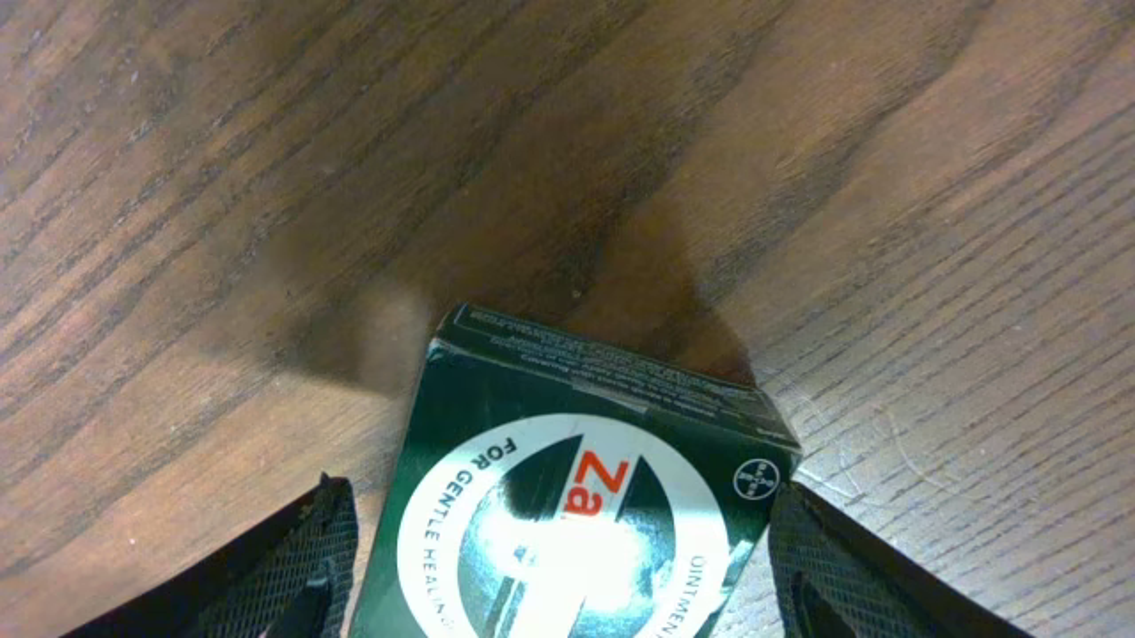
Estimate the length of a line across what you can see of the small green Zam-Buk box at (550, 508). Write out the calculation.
True size ≈ 6.0 cm
Opposite edges: (397, 466), (744, 563)
Size in pixels = sqrt((744 - 397)^2 + (563 - 466)^2) = 360 px
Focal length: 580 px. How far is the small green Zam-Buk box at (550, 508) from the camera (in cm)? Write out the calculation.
Depth = focal length * true size / size in pixels = 580 * 6.0 / 360 = 9.7 cm
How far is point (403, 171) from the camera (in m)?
0.107
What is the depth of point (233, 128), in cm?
10.6
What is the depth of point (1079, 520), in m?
0.121
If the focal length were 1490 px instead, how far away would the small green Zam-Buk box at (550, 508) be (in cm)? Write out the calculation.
Depth = focal length * true size / size in pixels = 1490 * 6.0 / 360 = 24.8 cm
